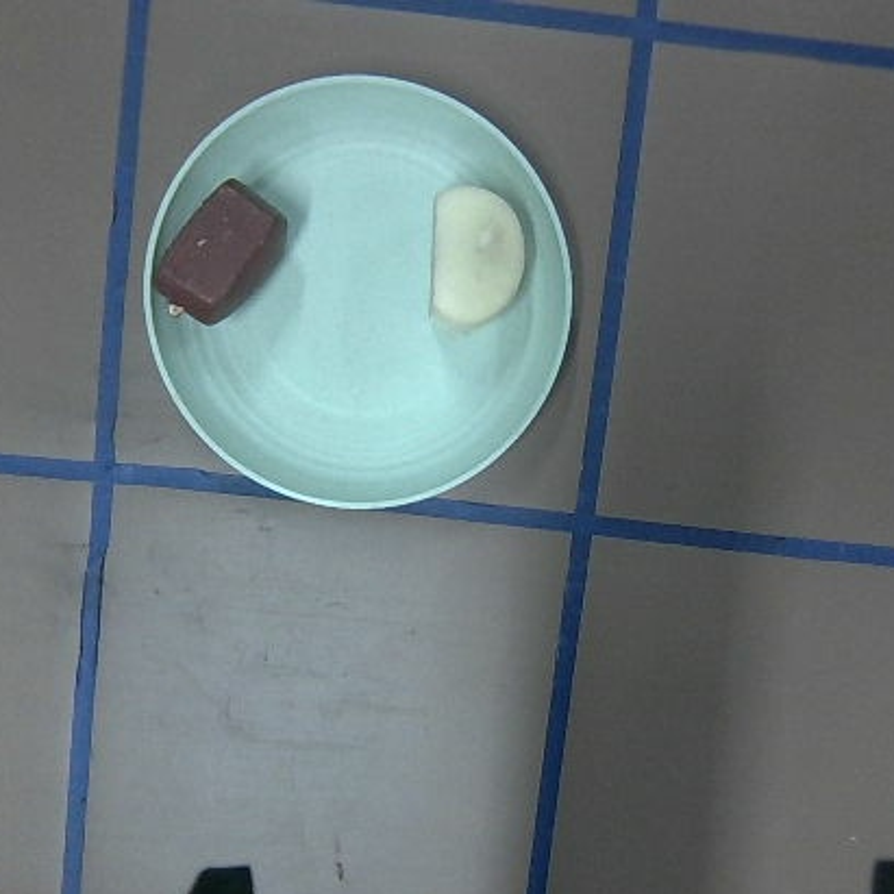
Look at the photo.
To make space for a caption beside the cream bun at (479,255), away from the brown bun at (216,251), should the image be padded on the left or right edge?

Right

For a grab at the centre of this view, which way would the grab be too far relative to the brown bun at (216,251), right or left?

Right

